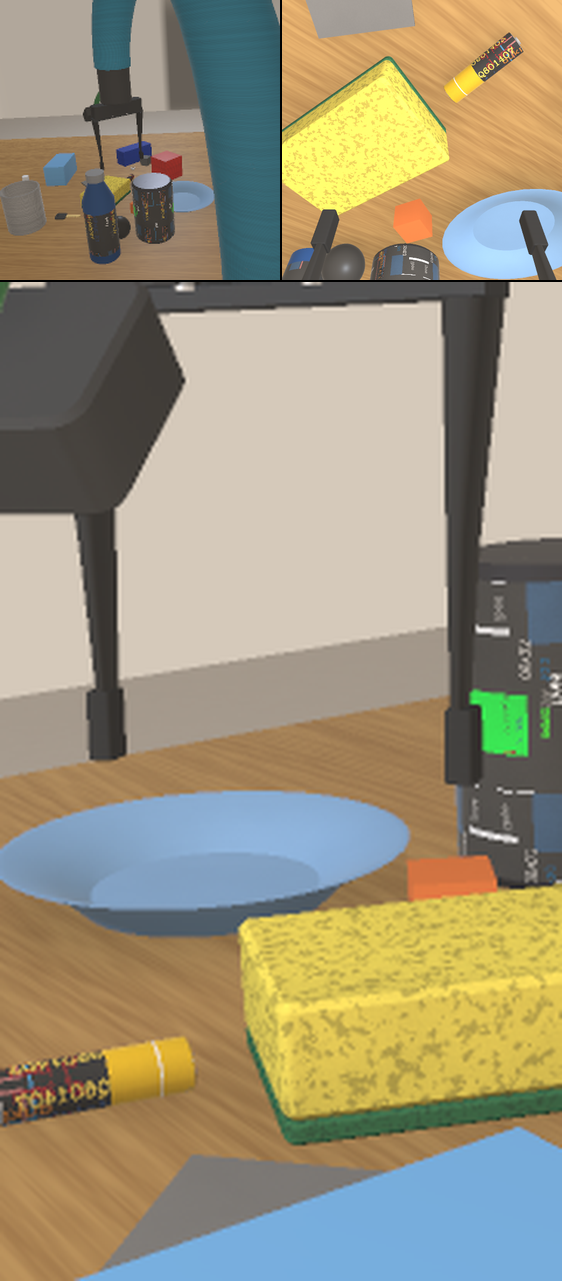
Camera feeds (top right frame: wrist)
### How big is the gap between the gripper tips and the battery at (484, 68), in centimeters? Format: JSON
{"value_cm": 9.0}

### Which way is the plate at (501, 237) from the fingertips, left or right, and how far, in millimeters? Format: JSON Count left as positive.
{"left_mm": -75}

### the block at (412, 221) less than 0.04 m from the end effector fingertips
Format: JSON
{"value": false}

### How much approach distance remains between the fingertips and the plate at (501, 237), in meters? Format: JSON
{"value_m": 0.069}

